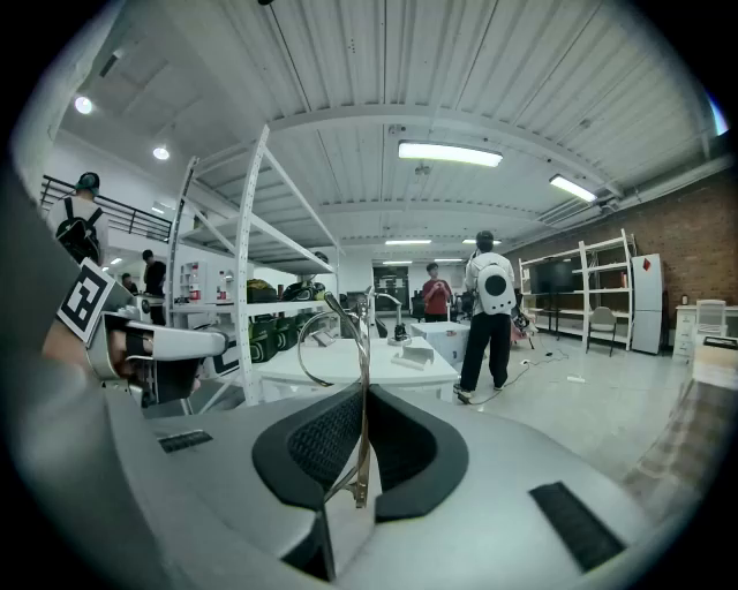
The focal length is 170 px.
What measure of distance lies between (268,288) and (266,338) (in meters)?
0.48

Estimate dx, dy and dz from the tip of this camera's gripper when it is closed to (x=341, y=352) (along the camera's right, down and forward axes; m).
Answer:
(-0.144, 0.256, 0.795)

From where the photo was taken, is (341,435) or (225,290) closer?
(341,435)

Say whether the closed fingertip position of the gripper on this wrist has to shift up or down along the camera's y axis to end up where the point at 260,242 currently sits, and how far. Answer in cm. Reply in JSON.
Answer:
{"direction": "up", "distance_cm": 39.8}

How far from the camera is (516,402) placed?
46.83 inches

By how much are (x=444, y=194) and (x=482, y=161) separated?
137.6cm

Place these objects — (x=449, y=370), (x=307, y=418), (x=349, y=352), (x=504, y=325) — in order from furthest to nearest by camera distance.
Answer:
(x=504, y=325), (x=349, y=352), (x=449, y=370), (x=307, y=418)

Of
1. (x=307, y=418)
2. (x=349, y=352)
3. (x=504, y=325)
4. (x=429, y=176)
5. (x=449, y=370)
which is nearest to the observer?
(x=307, y=418)

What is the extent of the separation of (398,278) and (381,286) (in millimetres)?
574

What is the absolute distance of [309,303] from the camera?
1.38 m

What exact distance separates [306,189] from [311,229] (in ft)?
4.06

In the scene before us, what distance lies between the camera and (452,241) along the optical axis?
15.501 ft

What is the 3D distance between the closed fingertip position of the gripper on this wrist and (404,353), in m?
0.71

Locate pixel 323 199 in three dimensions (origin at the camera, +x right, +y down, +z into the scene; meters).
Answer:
(-0.850, -1.737, 2.894)

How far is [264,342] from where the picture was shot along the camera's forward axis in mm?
968

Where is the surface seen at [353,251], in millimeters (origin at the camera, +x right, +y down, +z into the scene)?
(-479, -1249, 4945)

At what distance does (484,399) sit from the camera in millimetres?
1379

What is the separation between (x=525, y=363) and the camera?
1.91 m

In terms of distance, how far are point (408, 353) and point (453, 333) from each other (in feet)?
4.12

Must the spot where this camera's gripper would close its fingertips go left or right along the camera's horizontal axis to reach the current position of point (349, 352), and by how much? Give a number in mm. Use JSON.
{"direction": "left", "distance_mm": 99}

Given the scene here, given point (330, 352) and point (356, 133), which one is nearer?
point (330, 352)

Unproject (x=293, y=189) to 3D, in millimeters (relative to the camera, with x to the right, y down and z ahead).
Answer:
(-554, -764, 1090)

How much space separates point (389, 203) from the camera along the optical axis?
3.03m

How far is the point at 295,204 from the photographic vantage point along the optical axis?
129.2cm

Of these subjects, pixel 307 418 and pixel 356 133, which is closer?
pixel 307 418

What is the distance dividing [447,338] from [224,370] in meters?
1.90

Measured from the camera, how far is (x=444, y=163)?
6.534 ft
